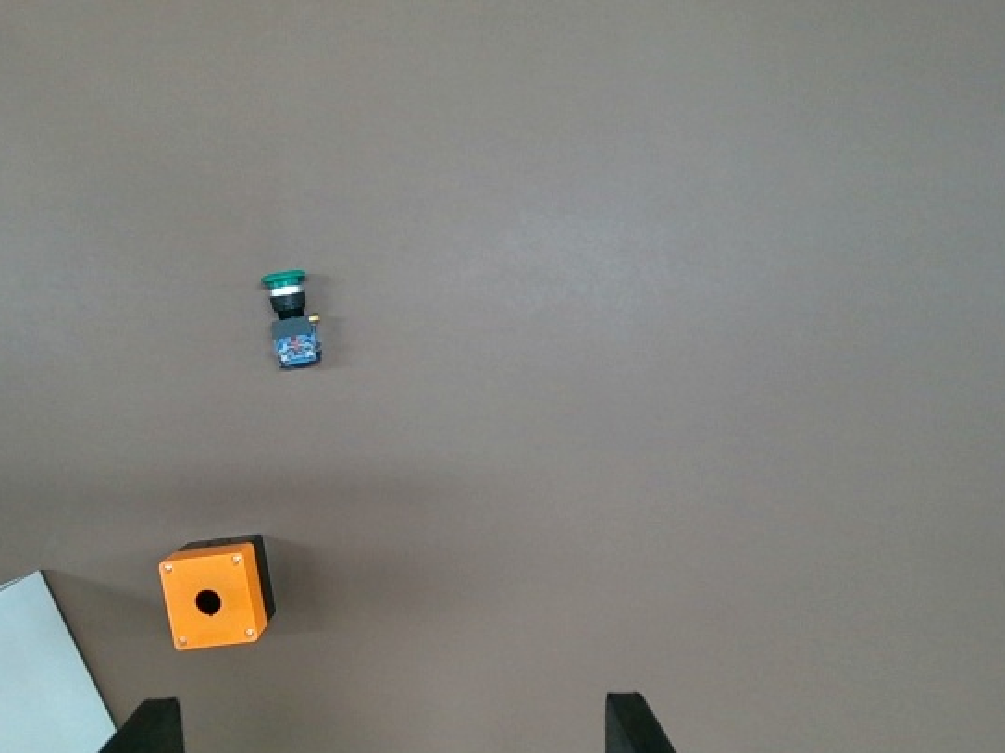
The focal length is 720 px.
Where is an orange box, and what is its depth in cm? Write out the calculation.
Pixel: (219, 592)
Edge pixels: (208, 541), (226, 645)
Span in pixels = sqrt((226 - 208)^2 + (645 - 541)^2) = 106 px
Real span: about 8.9 cm
Depth = focal length * real span / span in pixels = 720 * 8.9 / 106 = 60.5 cm
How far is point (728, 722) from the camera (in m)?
0.663
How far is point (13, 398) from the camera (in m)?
0.636
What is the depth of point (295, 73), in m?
0.592
